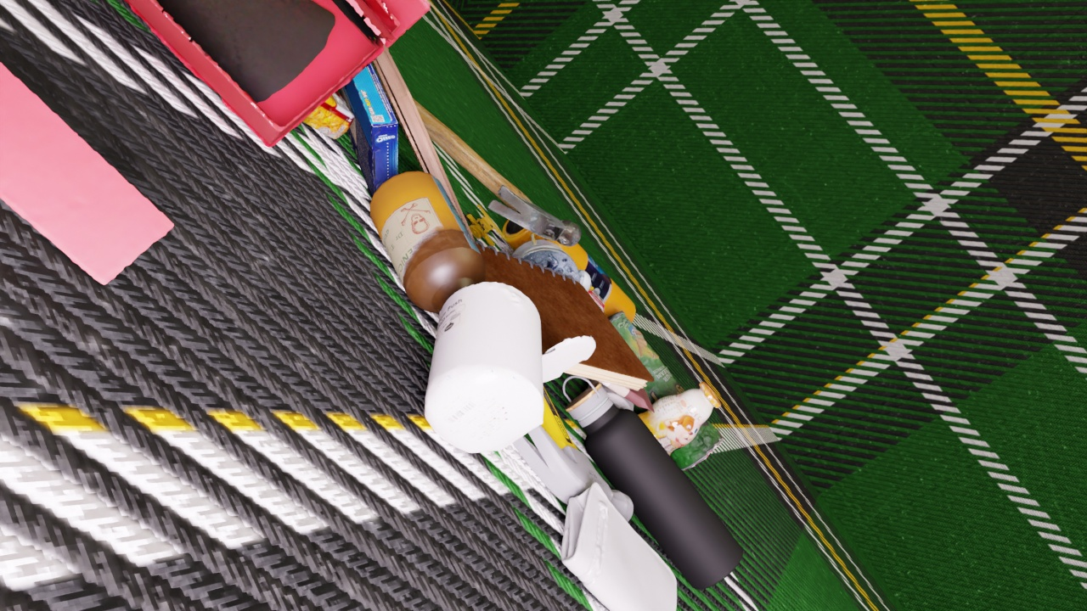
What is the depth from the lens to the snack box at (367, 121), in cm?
72.5
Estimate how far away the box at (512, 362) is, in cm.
55.5
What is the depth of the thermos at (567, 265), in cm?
109.1
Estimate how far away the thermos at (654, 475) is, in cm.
74.6
